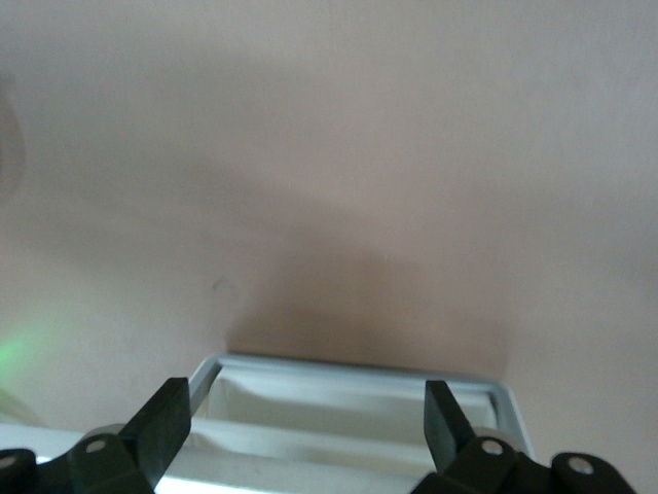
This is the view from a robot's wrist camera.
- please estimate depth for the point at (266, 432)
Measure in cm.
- It's roughly 31.3 centimeters from the lens.
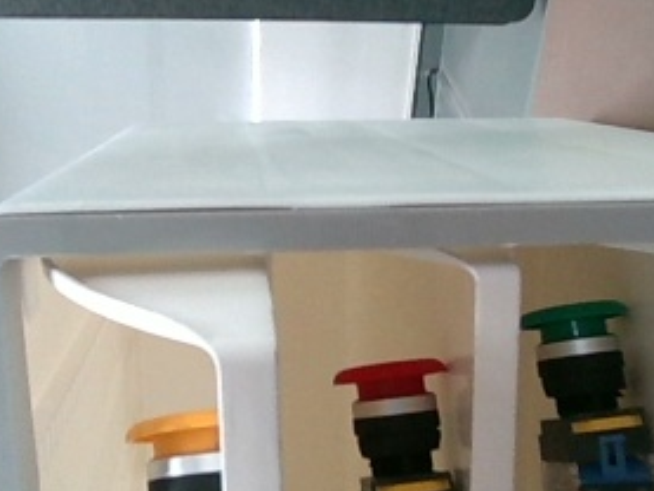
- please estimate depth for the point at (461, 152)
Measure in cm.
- It's roughly 35.8 centimeters from the lens.
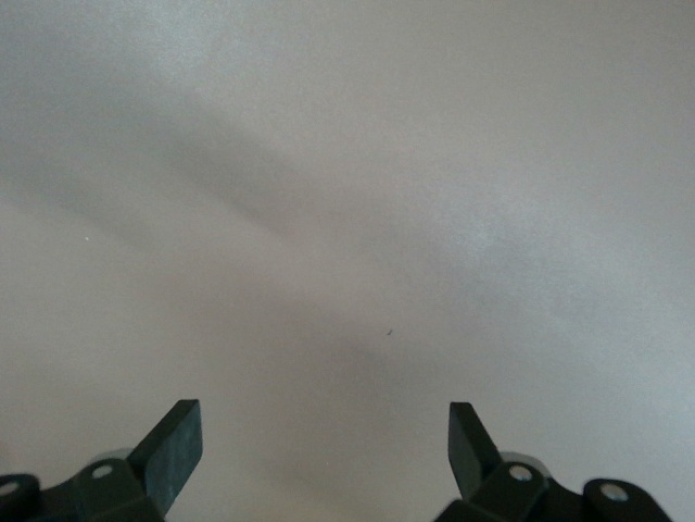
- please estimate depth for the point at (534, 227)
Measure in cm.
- It's roughly 28.0 centimeters from the lens.
